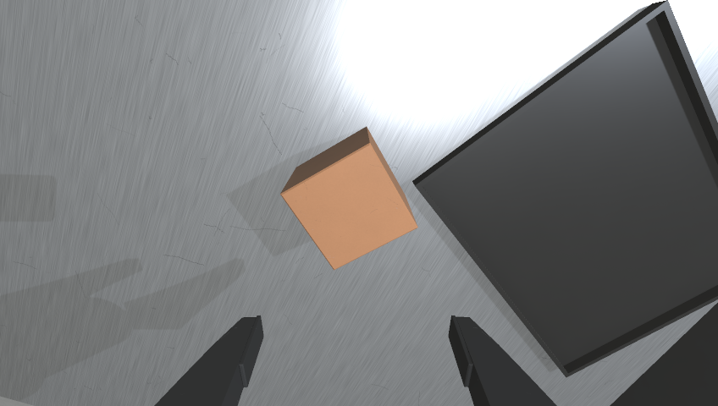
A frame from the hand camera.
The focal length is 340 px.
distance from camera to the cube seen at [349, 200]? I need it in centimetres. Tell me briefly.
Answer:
Around 18.1cm.
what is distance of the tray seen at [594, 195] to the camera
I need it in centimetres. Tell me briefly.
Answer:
23.8cm or so.
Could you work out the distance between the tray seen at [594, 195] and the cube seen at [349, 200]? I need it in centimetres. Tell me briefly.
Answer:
Somewhere around 18.0cm.
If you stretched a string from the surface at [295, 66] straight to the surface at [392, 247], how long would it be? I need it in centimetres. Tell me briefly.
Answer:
Just about 14.2cm.
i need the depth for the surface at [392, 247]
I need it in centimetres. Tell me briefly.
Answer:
Depth: 25.4cm.
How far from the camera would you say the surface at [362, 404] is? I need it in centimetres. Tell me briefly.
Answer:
Estimated at 31.5cm.
